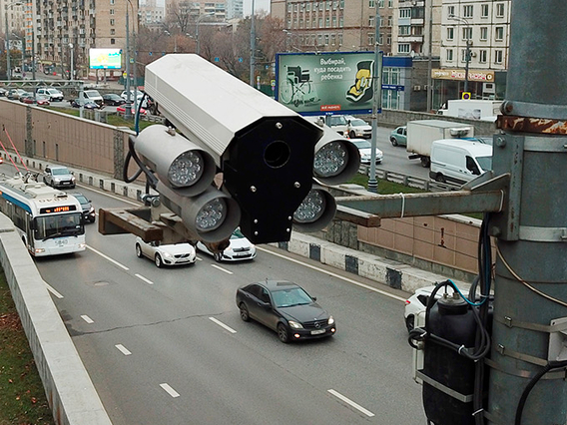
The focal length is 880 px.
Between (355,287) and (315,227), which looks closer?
(315,227)

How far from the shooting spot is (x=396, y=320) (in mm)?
22494

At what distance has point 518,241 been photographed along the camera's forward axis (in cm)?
377

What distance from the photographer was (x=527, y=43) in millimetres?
3746

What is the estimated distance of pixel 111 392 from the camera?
684 inches

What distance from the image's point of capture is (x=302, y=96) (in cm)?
3944

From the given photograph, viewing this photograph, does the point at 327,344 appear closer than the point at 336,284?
Yes

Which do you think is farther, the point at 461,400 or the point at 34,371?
the point at 34,371

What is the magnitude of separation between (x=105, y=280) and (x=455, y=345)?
2390 centimetres

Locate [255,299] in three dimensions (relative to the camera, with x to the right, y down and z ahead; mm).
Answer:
(-711, 2148, 21554)

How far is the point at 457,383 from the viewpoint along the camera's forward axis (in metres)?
4.11

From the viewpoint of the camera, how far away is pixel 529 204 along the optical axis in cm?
375

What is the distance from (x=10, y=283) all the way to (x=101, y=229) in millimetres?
18427

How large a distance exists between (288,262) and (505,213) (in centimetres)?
2525

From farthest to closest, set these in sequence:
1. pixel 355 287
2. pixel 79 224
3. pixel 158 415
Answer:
pixel 79 224 → pixel 355 287 → pixel 158 415

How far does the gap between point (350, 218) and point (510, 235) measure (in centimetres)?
82

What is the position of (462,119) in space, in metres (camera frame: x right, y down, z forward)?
(10.73, -5.64, 54.50)

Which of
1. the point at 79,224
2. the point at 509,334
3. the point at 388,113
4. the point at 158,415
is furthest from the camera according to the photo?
the point at 388,113

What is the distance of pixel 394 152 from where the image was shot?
50909mm

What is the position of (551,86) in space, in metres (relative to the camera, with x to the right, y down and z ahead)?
(1.08, -0.51, 3.70)

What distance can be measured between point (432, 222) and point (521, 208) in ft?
72.8

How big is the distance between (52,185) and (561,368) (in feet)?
150

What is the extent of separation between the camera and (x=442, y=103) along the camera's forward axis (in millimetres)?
76847
